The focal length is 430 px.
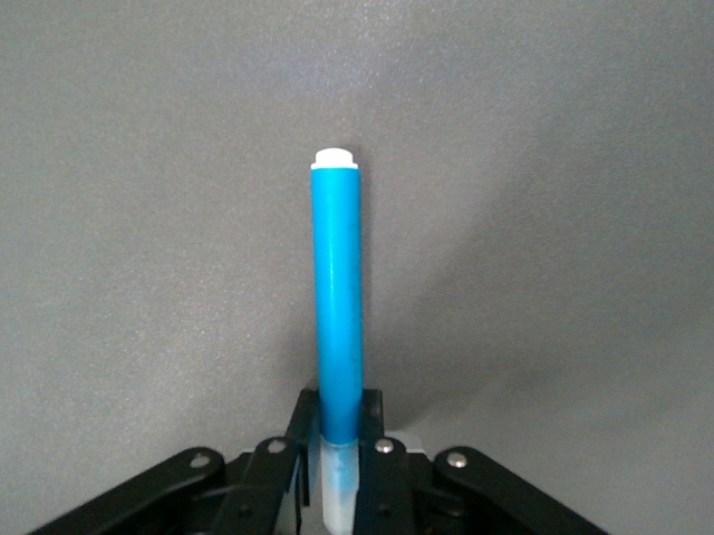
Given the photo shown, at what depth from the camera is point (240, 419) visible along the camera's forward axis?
0.528 ft

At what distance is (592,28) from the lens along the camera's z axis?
14.1cm

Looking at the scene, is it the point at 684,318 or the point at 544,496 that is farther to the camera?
the point at 684,318

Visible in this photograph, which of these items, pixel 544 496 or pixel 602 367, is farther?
pixel 602 367

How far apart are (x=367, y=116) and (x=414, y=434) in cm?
11.6

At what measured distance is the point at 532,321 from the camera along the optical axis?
0.15 m

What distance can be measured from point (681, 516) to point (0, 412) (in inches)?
10.31

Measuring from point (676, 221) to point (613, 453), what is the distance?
0.290 ft

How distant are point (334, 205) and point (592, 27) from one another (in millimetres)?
104

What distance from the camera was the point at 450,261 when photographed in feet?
0.50

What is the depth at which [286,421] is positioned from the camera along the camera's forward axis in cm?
16.1

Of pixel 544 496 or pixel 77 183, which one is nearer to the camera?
pixel 544 496

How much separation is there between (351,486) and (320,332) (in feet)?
0.19

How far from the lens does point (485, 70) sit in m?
0.14

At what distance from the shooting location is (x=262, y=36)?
14.2 cm

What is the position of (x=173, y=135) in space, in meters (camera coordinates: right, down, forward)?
(-0.064, -0.046, 0.147)

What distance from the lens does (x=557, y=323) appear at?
15.5 cm

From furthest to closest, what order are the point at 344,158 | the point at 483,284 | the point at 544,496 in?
the point at 483,284 → the point at 344,158 → the point at 544,496

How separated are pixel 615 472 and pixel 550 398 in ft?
0.13

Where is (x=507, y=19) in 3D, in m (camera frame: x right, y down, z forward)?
(0.048, -0.082, 0.141)

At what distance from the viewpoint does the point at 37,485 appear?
6.52 inches

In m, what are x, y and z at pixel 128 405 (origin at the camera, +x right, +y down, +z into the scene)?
(-0.087, 0.051, 0.161)

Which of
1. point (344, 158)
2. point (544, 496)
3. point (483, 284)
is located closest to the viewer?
point (544, 496)
